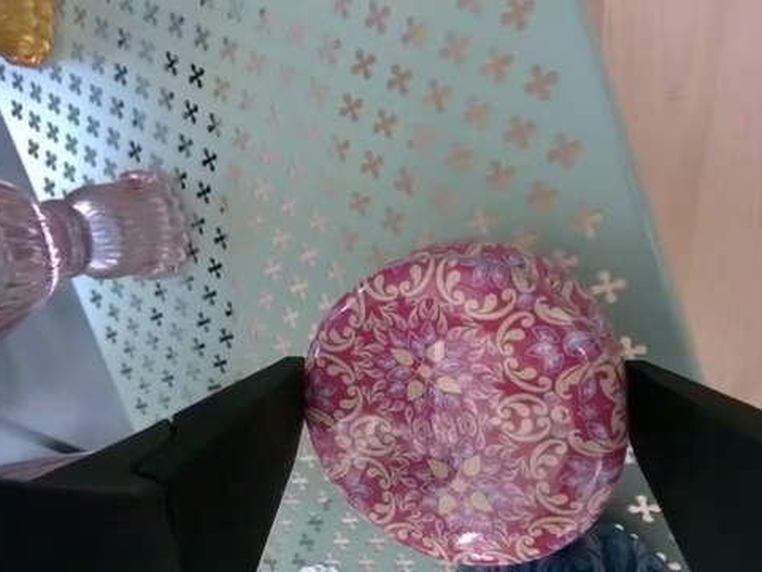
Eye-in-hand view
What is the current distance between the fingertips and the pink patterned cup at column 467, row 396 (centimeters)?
Around 1.2cm

